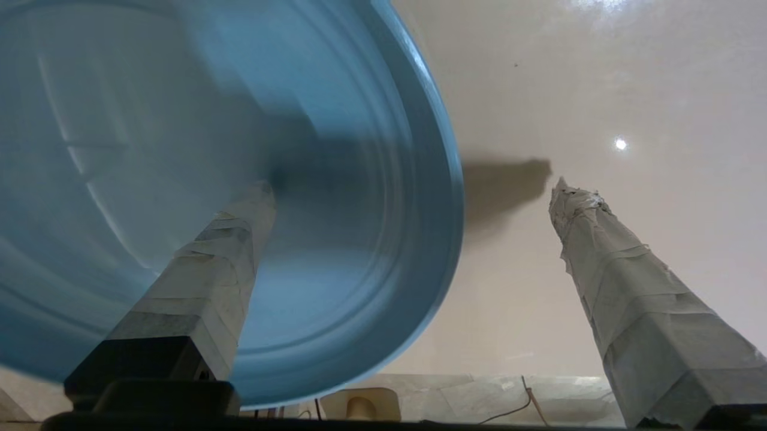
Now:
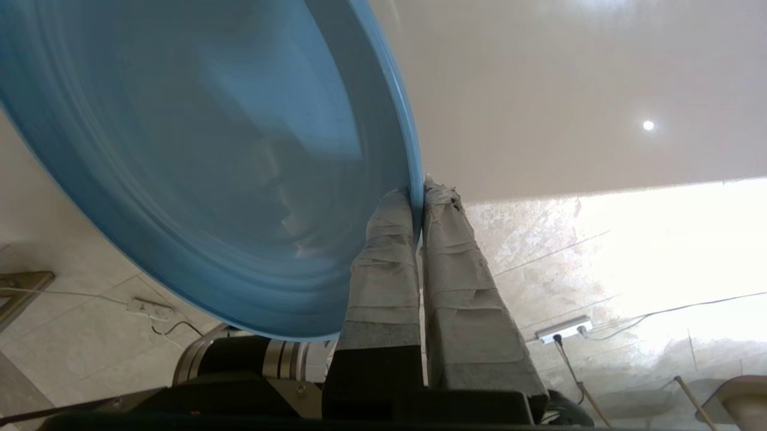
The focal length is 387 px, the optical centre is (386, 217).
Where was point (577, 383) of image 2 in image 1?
[527, 391]
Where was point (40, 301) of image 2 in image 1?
out of view
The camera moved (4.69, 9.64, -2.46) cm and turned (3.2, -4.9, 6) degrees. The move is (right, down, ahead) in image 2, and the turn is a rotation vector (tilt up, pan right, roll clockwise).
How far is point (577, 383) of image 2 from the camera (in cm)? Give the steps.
In image 1: (527, 391)
Lens distortion: small
Without the rotation = (527, 391) rotated by (-3.2, 4.9, -6) degrees = (590, 406)
Disparity in y = 406 − 383 = 23 px
Pixels from centre = 406 − 217 = 189 px
Depth = (focal length × move down − pixels from centre × move ahead) / disparity = (387 × 9.64 − 189 × (-2.46)) / 23 = (3730.68 − (-464.94)) / 23 = 4195.62 / 23 = 182.4 cm
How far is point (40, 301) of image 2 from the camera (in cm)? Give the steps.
In image 1: out of view, so can't triangulate
Depth ≈ 162.9 cm
